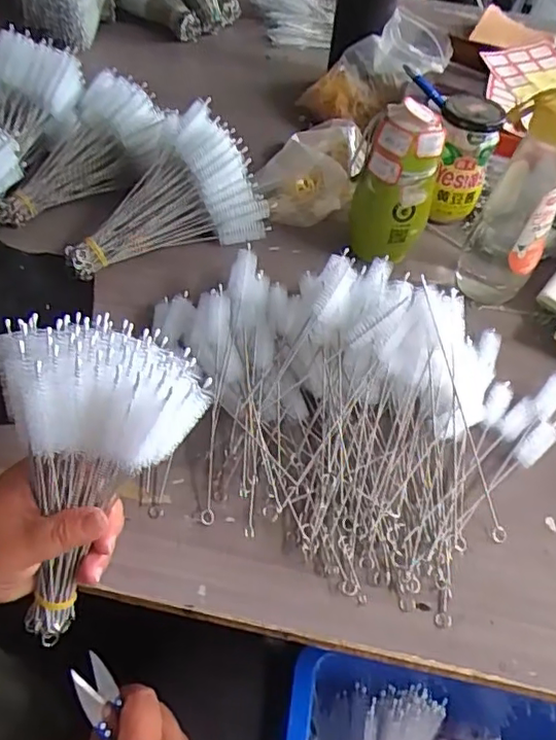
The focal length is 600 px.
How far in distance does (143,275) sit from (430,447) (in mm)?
319

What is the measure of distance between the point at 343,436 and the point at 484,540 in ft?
0.420

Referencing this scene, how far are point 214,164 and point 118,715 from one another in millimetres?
469

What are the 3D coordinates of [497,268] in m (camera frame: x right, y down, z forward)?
(0.235, -0.109, 0.640)

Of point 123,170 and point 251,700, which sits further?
point 123,170

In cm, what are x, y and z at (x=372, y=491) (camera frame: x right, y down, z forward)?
(6.9, 8.9, 44.0)

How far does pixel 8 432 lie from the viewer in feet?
1.516

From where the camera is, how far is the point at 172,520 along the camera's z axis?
1.425ft

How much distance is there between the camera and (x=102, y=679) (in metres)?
0.393

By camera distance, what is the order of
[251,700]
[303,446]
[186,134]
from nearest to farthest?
[303,446] < [251,700] < [186,134]

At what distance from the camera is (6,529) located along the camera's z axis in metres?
0.339

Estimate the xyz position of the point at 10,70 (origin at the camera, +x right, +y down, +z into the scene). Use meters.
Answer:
(-0.253, -0.284, 0.563)

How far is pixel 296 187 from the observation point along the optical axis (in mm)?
660

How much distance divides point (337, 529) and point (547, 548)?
6.32 inches

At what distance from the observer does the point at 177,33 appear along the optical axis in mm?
873

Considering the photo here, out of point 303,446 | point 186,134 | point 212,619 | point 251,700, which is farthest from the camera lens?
point 186,134

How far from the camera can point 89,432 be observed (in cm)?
30.6

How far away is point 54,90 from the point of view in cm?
57.5

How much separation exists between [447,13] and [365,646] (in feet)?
3.628

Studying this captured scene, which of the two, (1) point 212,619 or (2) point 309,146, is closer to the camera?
(1) point 212,619

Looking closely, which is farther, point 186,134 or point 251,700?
point 186,134

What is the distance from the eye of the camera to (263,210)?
0.622 m

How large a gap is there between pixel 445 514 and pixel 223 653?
0.252m
